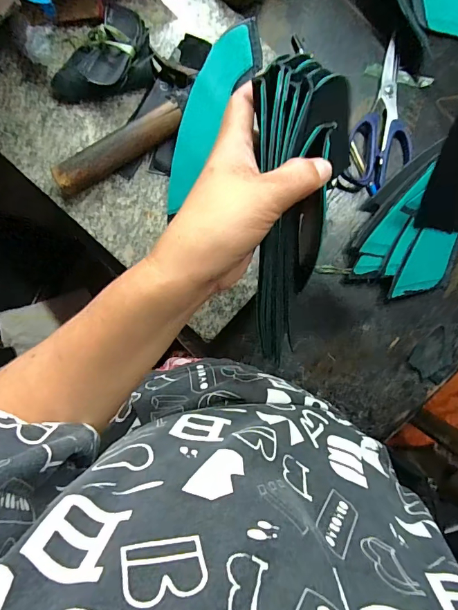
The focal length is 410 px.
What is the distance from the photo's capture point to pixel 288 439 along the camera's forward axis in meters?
0.286

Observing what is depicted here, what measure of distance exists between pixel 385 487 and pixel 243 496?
176 mm

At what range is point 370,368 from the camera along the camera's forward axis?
1.496ft

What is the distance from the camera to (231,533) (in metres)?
0.182

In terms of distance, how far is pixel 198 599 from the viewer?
0.506ft

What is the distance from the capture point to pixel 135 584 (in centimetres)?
15.5

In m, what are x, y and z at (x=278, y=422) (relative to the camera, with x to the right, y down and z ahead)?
(0.035, 0.084, 0.292)

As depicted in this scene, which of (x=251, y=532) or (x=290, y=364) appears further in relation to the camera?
(x=290, y=364)

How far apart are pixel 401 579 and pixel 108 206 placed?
1.283 ft

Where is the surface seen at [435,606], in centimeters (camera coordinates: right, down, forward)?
(10.9, 16.0, 21.6)

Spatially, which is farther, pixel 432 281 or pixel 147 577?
pixel 432 281

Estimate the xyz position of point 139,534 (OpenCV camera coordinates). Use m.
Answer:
(-0.038, 0.098, 0.174)

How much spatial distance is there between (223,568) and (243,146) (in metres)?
0.214

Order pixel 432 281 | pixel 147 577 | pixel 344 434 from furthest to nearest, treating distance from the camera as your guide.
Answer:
pixel 432 281, pixel 344 434, pixel 147 577

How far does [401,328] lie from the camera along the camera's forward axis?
45.5 cm

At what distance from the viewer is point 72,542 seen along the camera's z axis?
16.9 centimetres

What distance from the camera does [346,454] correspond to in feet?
1.042

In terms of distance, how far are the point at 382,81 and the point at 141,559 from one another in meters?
0.494

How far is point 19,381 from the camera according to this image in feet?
0.858

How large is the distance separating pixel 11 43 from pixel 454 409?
1182 mm

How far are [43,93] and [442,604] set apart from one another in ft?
1.718

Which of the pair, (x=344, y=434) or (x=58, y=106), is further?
(x=58, y=106)

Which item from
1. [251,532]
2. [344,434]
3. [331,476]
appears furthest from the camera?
[344,434]
